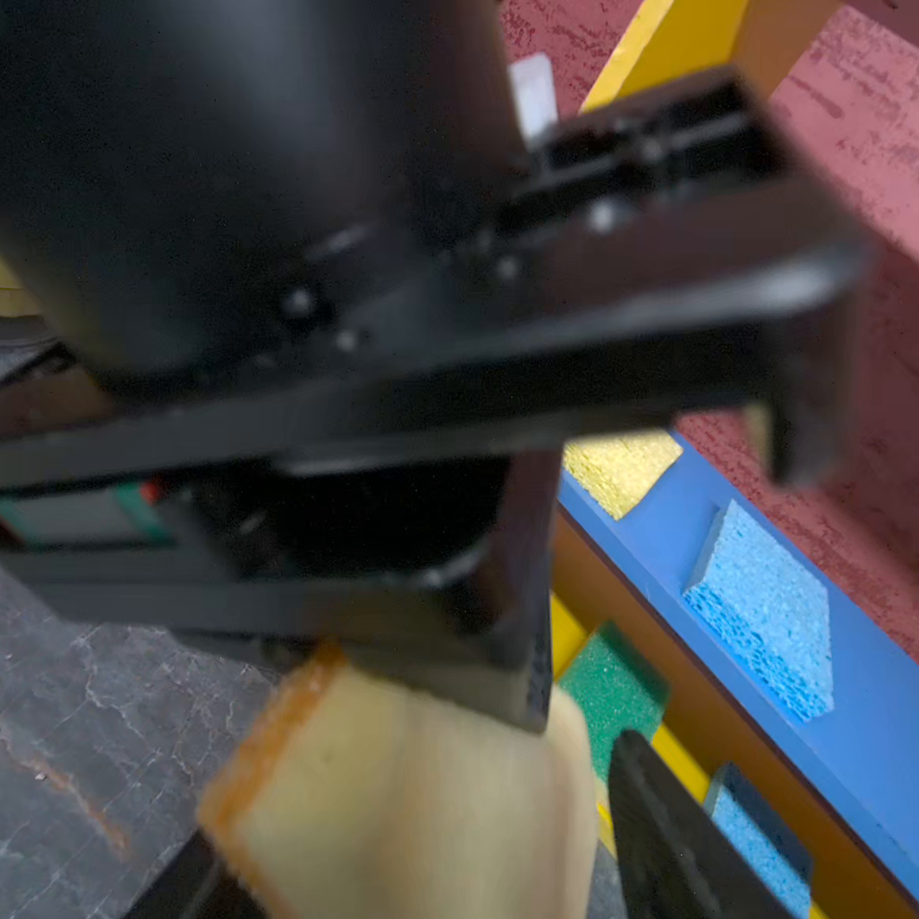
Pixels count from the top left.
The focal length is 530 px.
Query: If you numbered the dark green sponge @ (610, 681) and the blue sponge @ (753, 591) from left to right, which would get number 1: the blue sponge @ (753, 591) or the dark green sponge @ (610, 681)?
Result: the dark green sponge
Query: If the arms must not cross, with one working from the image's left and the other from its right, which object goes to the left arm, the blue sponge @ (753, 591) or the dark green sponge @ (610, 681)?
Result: the dark green sponge
